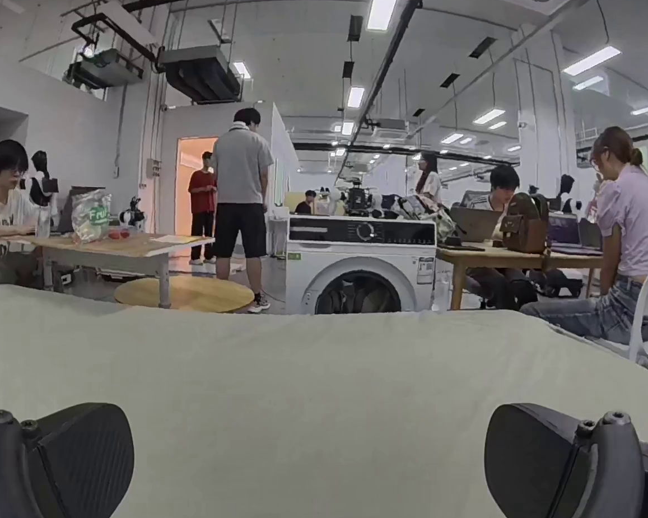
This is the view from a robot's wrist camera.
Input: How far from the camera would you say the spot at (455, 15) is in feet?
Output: 16.0 feet
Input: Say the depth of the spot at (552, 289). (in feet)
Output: 10.5 feet
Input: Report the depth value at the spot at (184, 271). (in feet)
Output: 14.0 feet
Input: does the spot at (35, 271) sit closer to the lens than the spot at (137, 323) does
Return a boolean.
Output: False
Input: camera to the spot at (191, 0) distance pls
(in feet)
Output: 14.4 feet
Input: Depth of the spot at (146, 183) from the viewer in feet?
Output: 17.5 feet
